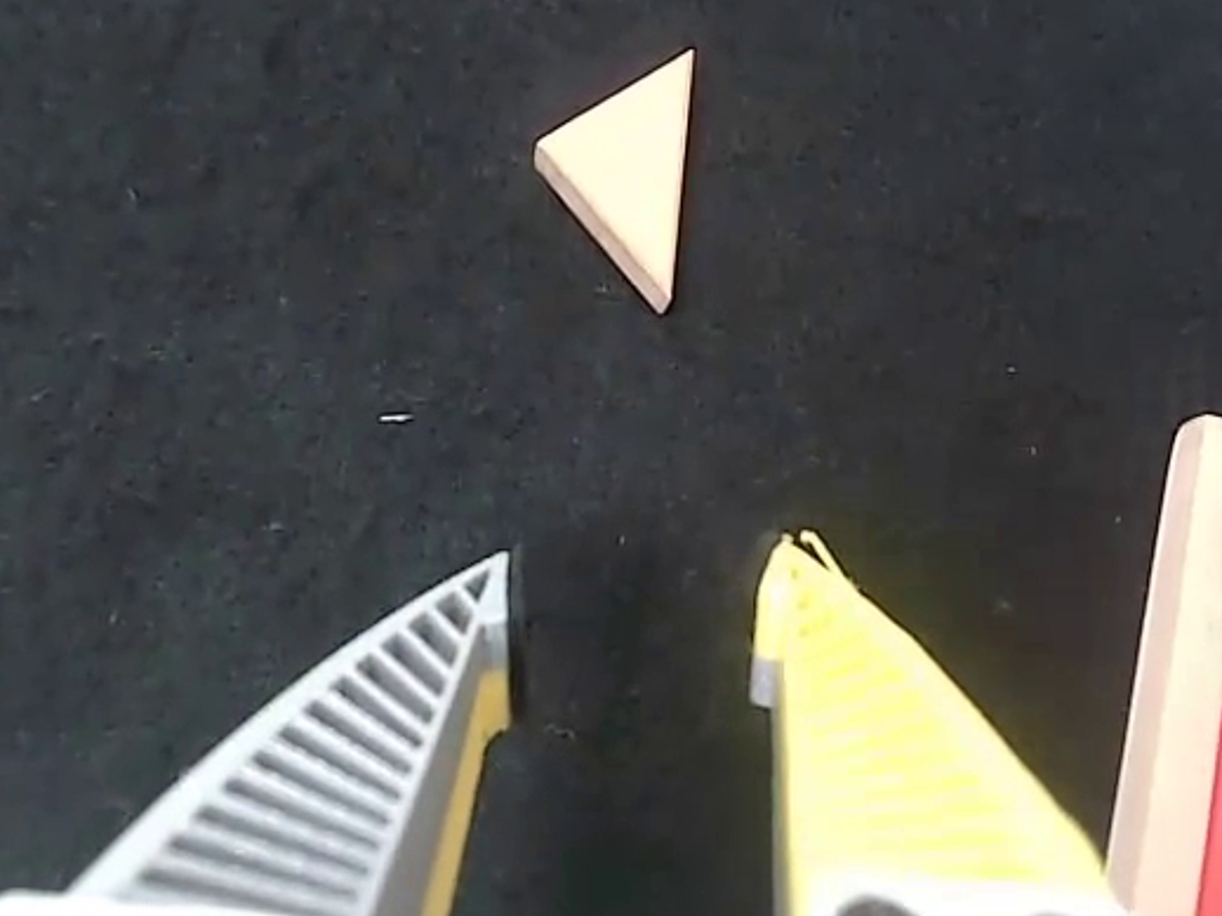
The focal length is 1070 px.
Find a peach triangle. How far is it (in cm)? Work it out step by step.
Location: (625, 175)
Opposite edges: (538, 170), (683, 183)
Size in pixels = √((683 − 538)² + (183 − 170)²) = 146 px
Actual size ≈ 2.5 cm
Depth = focal length × actual size / size in pixels = 1070 × 2.5 / 146 = 18.3 cm
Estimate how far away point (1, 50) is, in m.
0.178
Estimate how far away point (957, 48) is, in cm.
20.3
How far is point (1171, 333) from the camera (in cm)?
19.1
